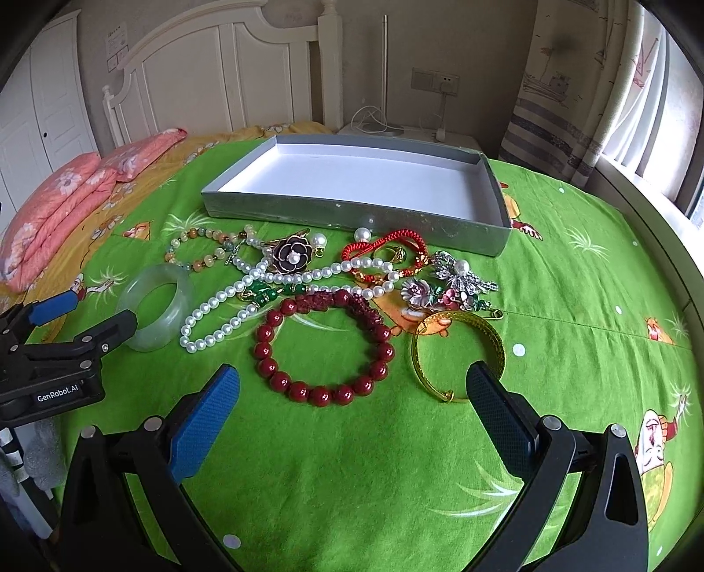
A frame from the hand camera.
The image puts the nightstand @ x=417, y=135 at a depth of 83.0 cm.
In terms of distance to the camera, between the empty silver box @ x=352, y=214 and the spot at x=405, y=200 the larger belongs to the spot at x=405, y=200.
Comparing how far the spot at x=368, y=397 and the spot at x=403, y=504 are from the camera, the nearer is the spot at x=403, y=504.
